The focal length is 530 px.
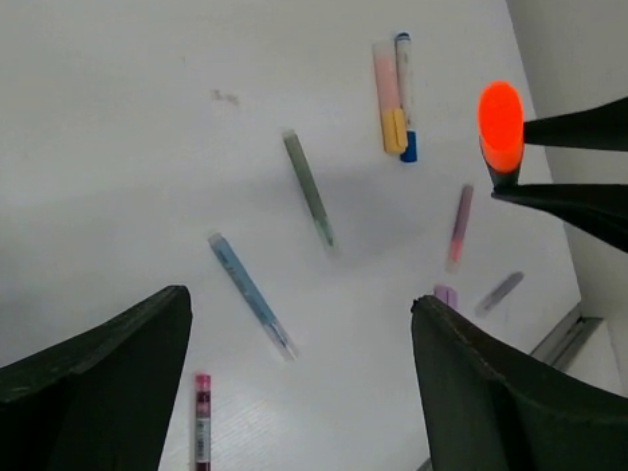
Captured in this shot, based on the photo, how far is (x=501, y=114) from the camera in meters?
0.199

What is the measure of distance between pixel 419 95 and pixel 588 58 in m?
0.358

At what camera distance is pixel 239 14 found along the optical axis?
441 millimetres

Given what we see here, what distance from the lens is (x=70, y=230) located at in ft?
1.080

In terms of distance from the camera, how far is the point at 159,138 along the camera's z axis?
378 millimetres

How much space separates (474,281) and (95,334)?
0.569 m

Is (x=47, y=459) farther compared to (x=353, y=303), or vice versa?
(x=353, y=303)

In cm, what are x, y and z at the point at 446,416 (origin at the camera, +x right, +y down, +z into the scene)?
(2.7, 3.7, 10.7)

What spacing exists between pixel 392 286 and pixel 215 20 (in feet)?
0.953

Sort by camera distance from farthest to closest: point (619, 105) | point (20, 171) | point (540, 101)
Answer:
point (540, 101)
point (20, 171)
point (619, 105)

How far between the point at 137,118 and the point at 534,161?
1.991 feet

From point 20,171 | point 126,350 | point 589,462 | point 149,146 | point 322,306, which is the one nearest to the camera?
point 589,462

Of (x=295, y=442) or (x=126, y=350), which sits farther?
(x=295, y=442)

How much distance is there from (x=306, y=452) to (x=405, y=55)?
42.0cm

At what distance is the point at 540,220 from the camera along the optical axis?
75.9cm

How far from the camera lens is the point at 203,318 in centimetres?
38.3

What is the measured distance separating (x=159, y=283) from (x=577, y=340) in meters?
0.693

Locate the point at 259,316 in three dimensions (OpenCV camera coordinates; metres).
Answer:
(-0.042, 0.063, 0.412)

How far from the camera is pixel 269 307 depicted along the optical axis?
41.7cm

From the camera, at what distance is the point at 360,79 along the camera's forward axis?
1.748 ft

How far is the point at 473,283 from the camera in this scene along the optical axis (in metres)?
0.623

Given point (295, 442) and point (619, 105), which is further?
point (295, 442)

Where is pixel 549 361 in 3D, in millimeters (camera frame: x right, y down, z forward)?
(332, 178, 734)
